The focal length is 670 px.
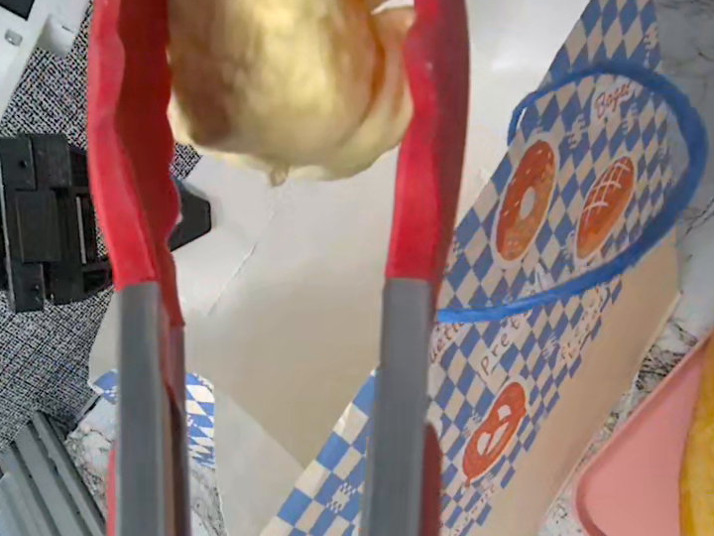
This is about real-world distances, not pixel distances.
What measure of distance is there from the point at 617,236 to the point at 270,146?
29.7 cm

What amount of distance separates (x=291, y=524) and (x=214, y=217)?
0.161m

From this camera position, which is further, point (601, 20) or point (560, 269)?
point (560, 269)

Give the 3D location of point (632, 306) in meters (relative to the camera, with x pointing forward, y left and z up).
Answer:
(0.438, -0.165, -0.026)

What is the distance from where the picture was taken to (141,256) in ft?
0.290

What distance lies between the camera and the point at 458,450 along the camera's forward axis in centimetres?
32.1

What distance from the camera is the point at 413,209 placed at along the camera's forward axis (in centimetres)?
9.2

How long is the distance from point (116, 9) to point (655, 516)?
443mm

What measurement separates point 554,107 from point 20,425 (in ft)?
2.161

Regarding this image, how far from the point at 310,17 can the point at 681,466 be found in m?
0.397

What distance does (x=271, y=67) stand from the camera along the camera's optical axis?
0.111 m

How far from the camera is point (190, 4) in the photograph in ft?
0.373

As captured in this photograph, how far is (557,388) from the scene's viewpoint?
39.0cm

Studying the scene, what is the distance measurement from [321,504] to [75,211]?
0.160m

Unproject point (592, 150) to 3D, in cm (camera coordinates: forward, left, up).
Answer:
(32.4, -10.2, 4.6)

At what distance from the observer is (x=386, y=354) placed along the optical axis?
85 mm

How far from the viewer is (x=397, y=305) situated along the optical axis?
88 mm

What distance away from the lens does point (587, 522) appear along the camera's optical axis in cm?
44.5

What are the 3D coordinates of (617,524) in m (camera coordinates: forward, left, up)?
(0.440, -0.166, -0.158)
